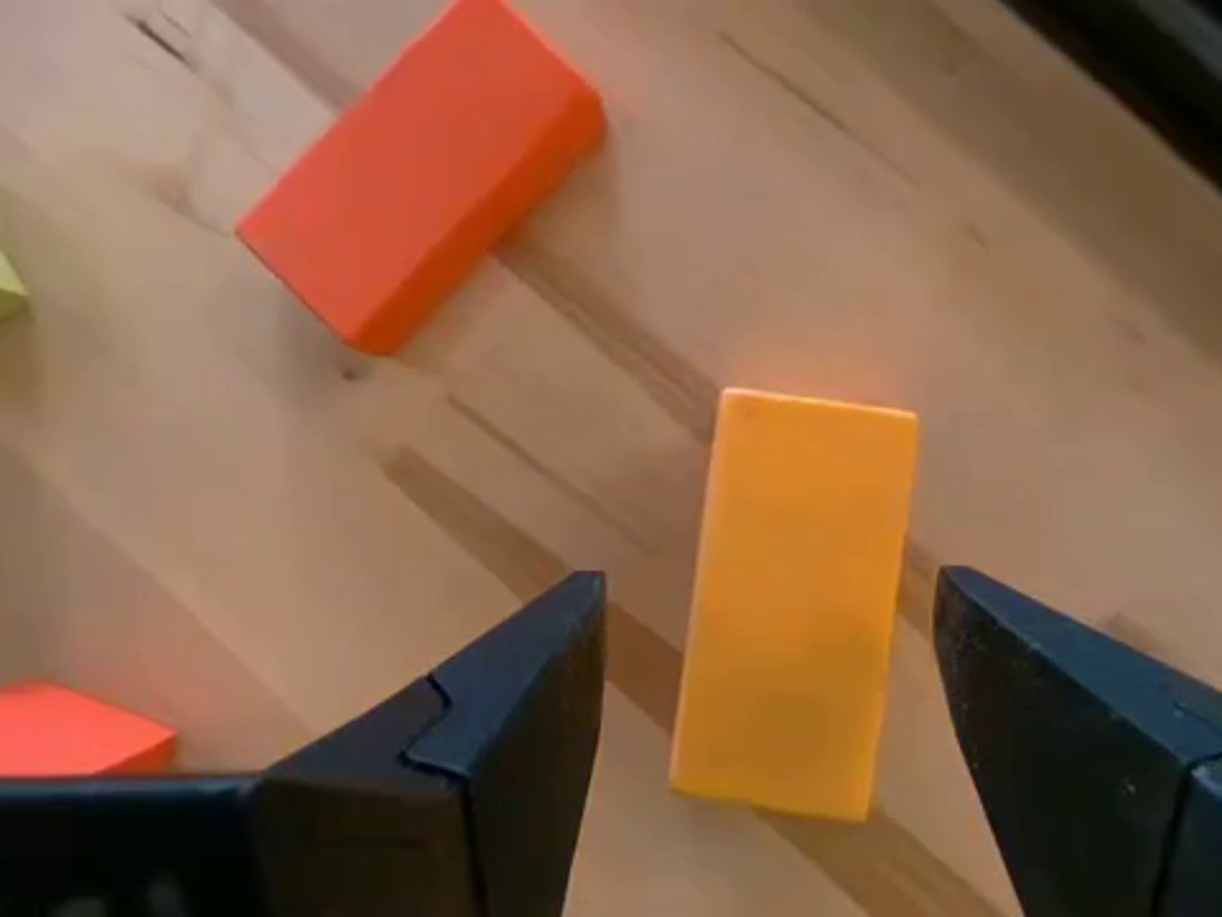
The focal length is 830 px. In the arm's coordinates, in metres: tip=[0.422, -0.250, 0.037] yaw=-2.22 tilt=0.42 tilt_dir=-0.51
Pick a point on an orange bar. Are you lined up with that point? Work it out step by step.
Orange bar: at (793, 599)
Where the gripper would land: (776, 591)
Offset right in the image ≈ 0.003 m
Offset up in the image ≈ -0.002 m
Image right, in the arm's axes = (cos(yaw), sin(yaw)) = (cos(-2.22), sin(-2.22)) = (-0.605, -0.797)
Image up, in the arm's axes = (-sin(yaw), cos(yaw)) = (0.797, -0.605)
Move = offset right × image right + offset up × image up = 0.003 × (-0.605, -0.797) + (-0.002) × (0.797, -0.605) = (-0.003, -0.001) m
Target = tip + move = (0.422, -0.250) + (-0.003, -0.001) = (0.419, -0.251) m
Distance to move = √((-0.003)² + (-0.001)²) = 0.003 m
Lined up (within 0.02 m)? 0.003 < 0.02, so yes
